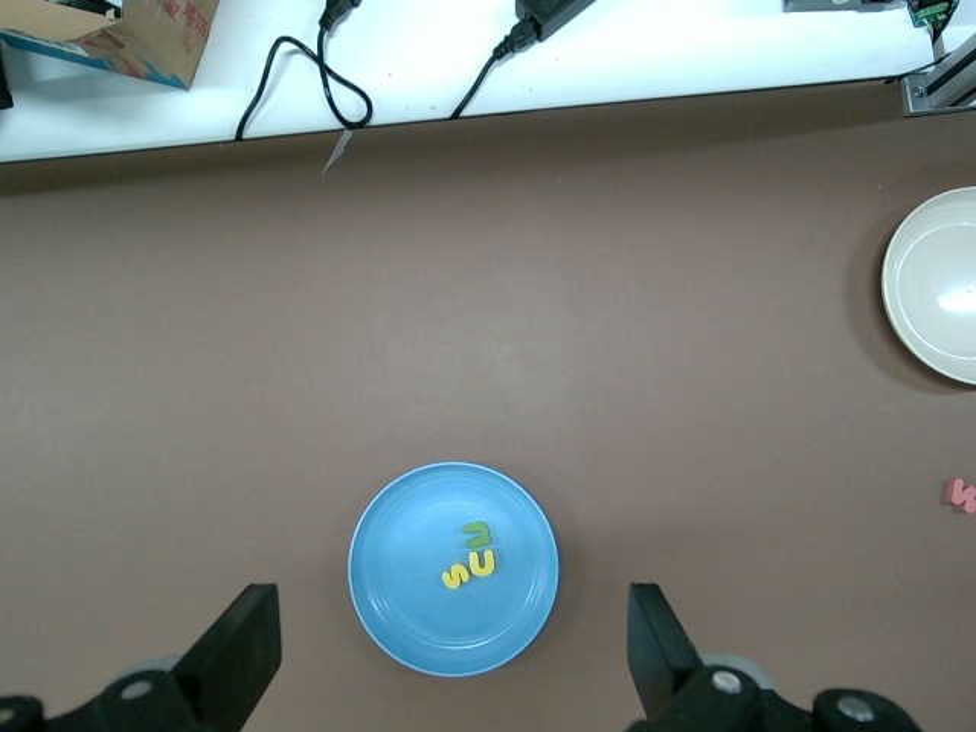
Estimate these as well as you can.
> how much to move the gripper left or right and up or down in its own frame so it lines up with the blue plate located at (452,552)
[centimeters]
3.0cm to the left and 14.8cm down
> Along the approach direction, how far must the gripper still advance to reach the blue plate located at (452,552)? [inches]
~15.7in
